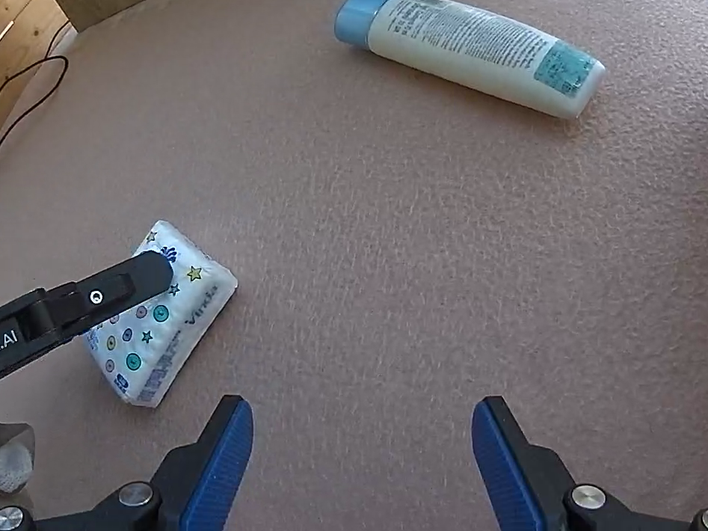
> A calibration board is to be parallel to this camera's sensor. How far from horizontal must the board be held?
33 degrees
